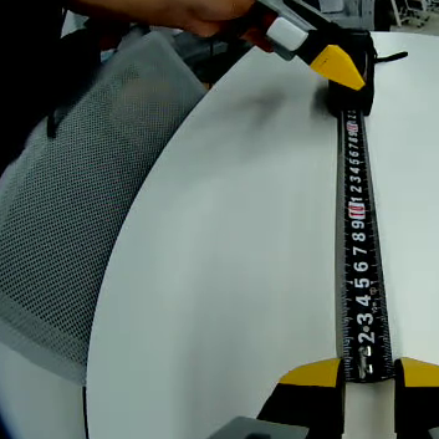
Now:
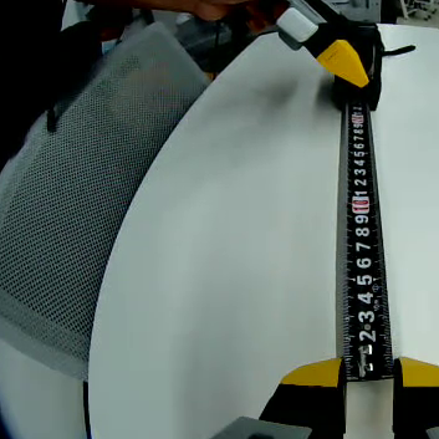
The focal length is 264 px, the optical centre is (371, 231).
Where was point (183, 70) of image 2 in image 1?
[180, 79]
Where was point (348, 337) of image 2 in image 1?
[348, 339]
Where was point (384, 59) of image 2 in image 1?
[377, 65]
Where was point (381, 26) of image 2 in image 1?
[374, 34]
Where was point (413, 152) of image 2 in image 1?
[408, 156]
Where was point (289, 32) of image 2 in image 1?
[280, 42]
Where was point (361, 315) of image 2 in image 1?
[359, 317]
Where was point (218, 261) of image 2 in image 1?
[217, 265]
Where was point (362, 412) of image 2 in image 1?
[363, 412]
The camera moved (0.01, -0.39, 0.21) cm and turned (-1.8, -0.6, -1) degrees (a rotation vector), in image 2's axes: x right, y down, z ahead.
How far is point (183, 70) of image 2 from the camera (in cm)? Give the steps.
In image 1: (180, 79)
Lens distortion: too large to triangulate
Estimated depth ≈ 25.8 cm
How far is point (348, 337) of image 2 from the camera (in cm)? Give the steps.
In image 1: (348, 339)
Lens distortion: too large to triangulate
Estimated depth ≈ 11.6 cm
